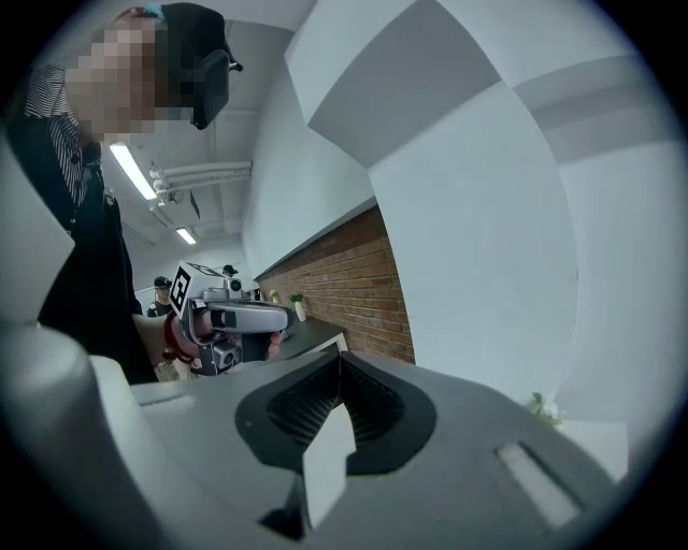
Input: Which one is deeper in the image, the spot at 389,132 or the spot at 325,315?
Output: spot at 325,315
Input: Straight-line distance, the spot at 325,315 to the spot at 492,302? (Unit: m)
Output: 1.252
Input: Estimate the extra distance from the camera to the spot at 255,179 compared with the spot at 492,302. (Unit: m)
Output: 1.321
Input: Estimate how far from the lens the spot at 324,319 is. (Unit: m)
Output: 1.425
